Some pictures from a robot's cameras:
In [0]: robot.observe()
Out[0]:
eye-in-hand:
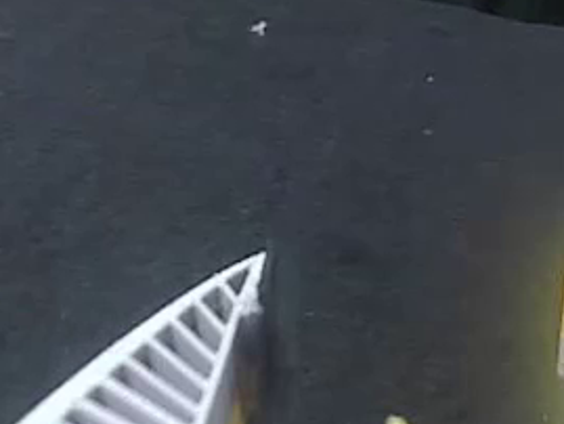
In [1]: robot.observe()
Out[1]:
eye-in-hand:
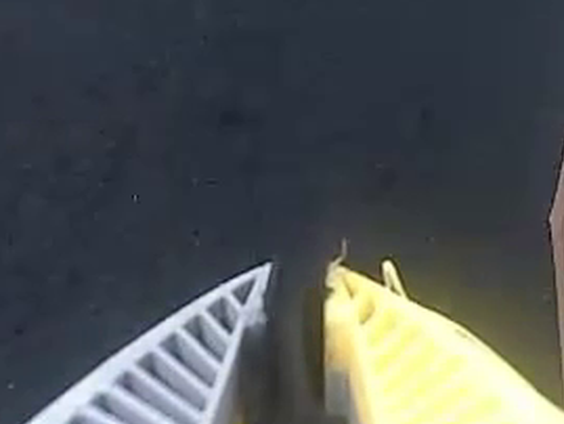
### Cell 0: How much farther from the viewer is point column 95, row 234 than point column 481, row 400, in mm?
Approx. 53 millimeters

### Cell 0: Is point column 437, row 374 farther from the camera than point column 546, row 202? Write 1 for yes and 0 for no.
0

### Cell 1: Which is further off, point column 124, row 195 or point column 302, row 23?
Point column 302, row 23

